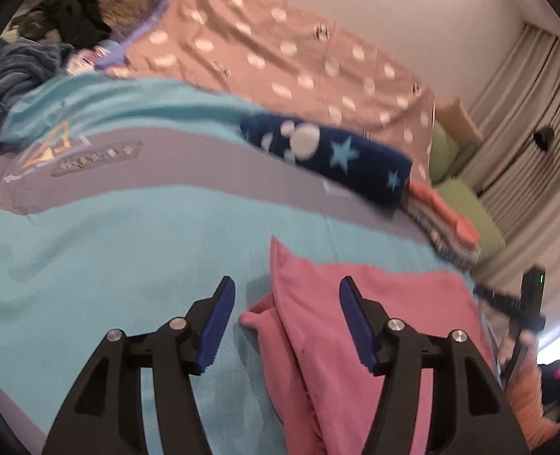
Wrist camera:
<question>pixel 320,153 or pixel 190,61 nearer to camera</question>
<answer>pixel 320,153</answer>
<question>So how far away from us is pixel 388,158 in this picture? [cm]</question>
<answer>33.0</answer>
<question>Can you tell how far pixel 134,204 is from the camera? [cm]</question>
<answer>18.5</answer>
<question>If I'm looking through this camera, how far away is pixel 269,128? [cm]</question>
<answer>42.5</answer>
<question>Please tell me the depth of pixel 460,270 as seen from the camera. [cm]</question>
<answer>41.6</answer>
<question>So how far is pixel 134,204 from pixel 388,158? [cm]</question>
<answer>35.9</answer>
<question>how far is it pixel 320,153 to pixel 460,270
[cm]</question>
<answer>43.5</answer>
<question>How far is pixel 377,268 from where the picture was taken? [cm]</question>
<answer>24.7</answer>
